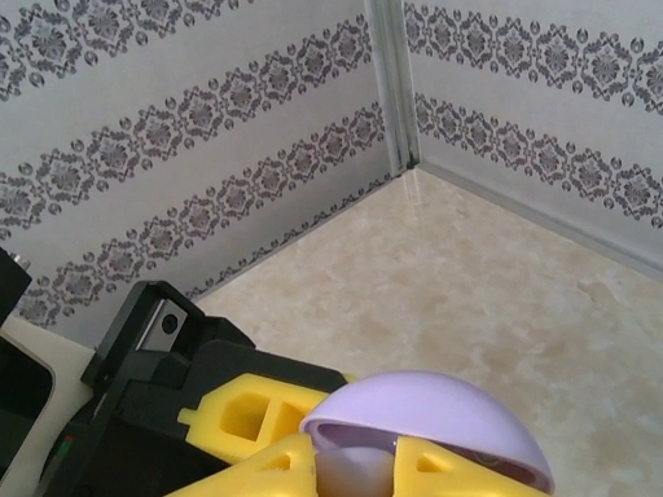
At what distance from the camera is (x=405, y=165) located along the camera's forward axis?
89.2 centimetres

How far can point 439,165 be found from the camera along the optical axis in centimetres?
84.8

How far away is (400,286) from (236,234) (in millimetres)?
280

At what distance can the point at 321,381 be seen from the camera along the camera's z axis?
0.119 m

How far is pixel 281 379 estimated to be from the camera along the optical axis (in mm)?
119

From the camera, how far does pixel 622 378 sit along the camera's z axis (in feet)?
1.548

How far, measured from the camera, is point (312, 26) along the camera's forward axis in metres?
0.708

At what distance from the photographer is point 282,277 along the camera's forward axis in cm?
70.3

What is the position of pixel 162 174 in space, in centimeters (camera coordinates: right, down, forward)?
(-21.9, -9.6, 67.7)

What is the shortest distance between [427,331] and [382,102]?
41.7cm

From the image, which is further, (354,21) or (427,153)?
(427,153)

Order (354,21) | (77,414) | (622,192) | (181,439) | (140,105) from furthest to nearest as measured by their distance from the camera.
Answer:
(354,21) → (140,105) → (622,192) → (77,414) → (181,439)

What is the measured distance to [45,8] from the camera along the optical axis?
1.757 feet

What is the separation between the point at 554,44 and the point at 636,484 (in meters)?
0.454

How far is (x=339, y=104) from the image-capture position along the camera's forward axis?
2.579ft

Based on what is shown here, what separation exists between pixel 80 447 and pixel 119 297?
63.3cm

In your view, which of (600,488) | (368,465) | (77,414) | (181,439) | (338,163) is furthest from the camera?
(338,163)

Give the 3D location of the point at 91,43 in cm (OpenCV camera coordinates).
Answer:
(-25.9, -22.1, 57.0)

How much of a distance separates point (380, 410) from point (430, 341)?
488 mm

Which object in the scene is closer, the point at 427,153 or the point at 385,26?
the point at 385,26

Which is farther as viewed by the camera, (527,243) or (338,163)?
(338,163)

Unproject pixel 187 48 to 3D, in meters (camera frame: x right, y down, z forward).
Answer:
(-0.172, -0.239, 0.628)

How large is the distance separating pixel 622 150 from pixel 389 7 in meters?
0.381
